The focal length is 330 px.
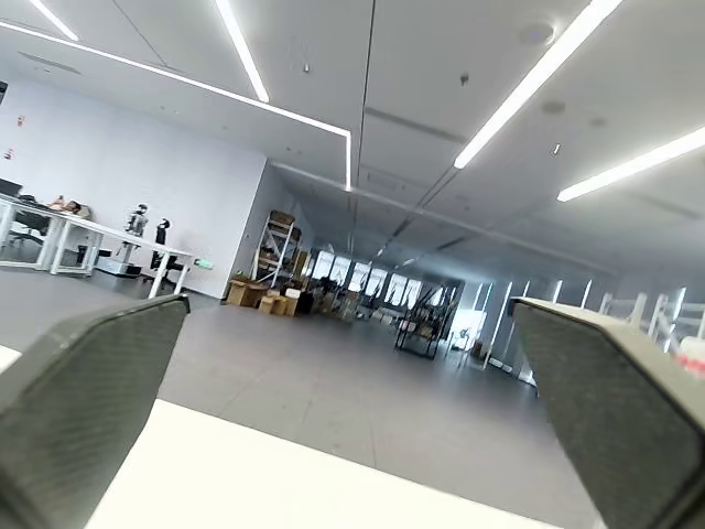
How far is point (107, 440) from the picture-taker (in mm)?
63

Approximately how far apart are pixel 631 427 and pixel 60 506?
3.70 inches

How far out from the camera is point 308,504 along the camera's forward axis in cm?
35.6

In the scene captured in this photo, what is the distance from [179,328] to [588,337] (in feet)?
0.315

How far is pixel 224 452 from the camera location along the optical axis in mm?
399

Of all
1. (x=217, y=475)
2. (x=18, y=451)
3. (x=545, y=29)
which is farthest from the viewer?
(x=545, y=29)

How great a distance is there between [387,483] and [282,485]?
141 mm

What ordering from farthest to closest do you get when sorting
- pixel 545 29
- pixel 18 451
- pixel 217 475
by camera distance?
pixel 545 29, pixel 217 475, pixel 18 451

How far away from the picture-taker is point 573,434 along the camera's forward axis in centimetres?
7.0

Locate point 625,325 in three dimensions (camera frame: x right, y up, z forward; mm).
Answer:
(51, -8, 62)

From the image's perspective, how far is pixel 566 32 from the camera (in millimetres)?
1822

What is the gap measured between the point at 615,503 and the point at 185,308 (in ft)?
0.341

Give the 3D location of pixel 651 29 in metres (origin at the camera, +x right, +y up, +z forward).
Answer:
(1.573, 1.334, 1.696)

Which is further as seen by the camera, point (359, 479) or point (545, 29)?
point (545, 29)

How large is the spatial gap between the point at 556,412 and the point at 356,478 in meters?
0.415

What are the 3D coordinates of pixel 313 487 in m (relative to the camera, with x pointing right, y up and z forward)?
(-0.044, -0.235, 0.387)

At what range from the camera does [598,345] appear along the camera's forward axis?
62mm

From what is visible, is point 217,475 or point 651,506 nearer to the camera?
point 651,506

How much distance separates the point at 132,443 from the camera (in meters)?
0.073

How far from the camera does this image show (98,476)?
0.061m

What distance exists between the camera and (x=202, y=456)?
1.245ft

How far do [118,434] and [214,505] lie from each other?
1.039 ft
